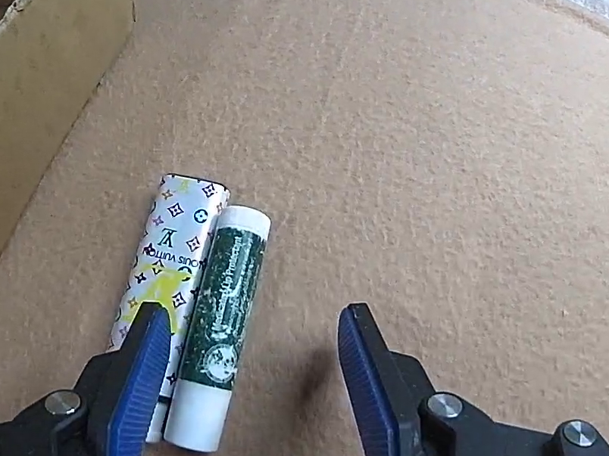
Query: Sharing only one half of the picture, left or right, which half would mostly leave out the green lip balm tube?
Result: right
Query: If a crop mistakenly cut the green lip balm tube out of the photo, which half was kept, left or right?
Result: right
